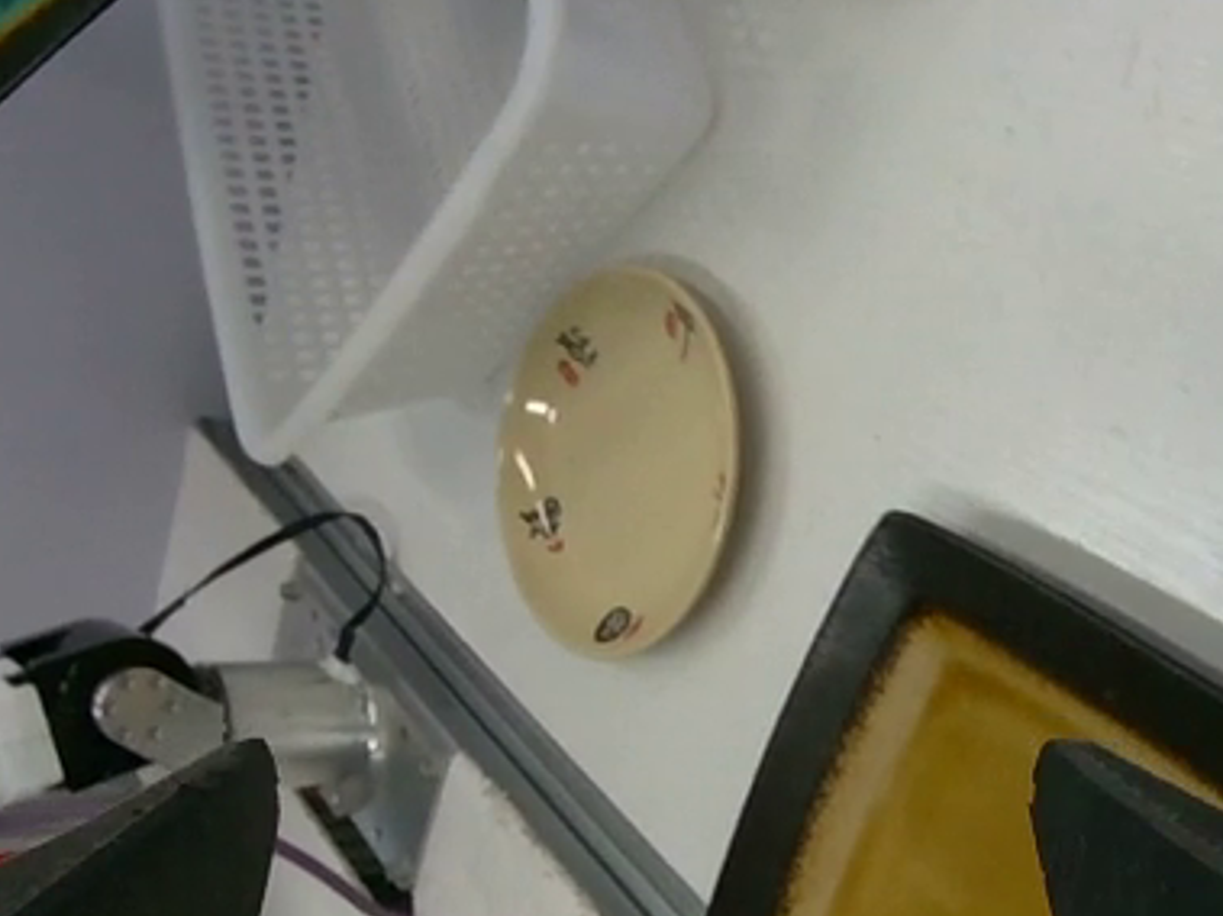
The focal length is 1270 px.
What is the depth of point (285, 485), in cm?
75.7
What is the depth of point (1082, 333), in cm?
35.0
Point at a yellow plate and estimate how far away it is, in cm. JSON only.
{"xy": [617, 437], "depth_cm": 50.4}
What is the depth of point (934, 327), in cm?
38.9
